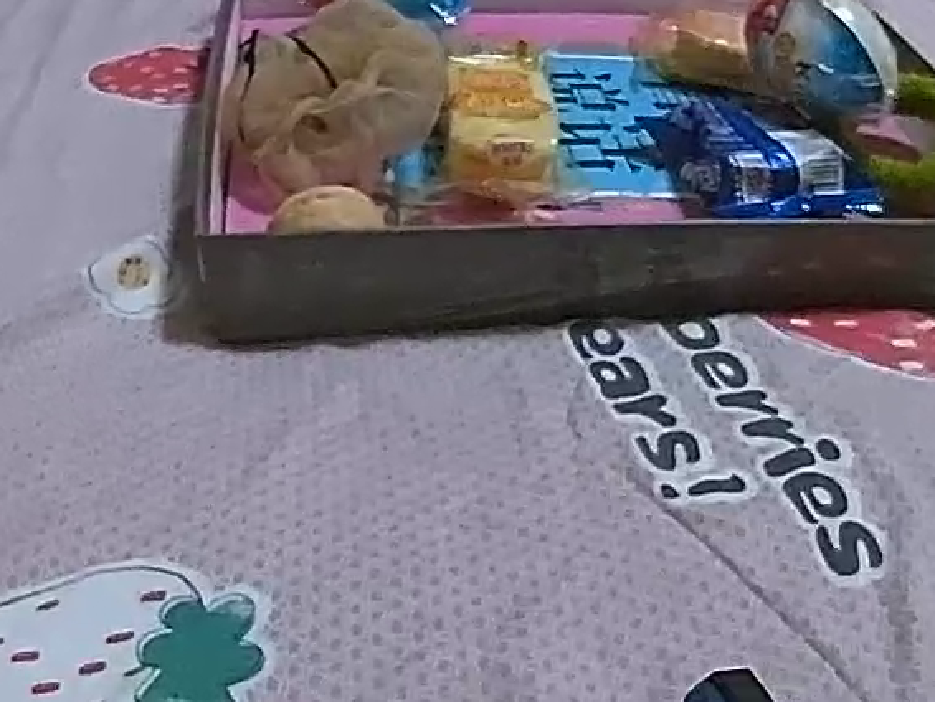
1. If you scanned the image starting at its right edge, which would you reach last, the beige scrunchie or the yellow packet at pixel (501, 123)?
the beige scrunchie
2. Suppose the image were accidentally flipped horizontally. Would the blue wrapper then show up to the right or left of the beige scrunchie?
left
3. Should a rope on the blue wrapper be pulled rightwards to centre it in the frame?
no
4. Which side of the image centre has room free of the tray at pixel (608, 271), right or left?
left
5. Could the gripper sweep through the whole right half of the photo and hit the part of the tray at pixel (608, 271)?
yes
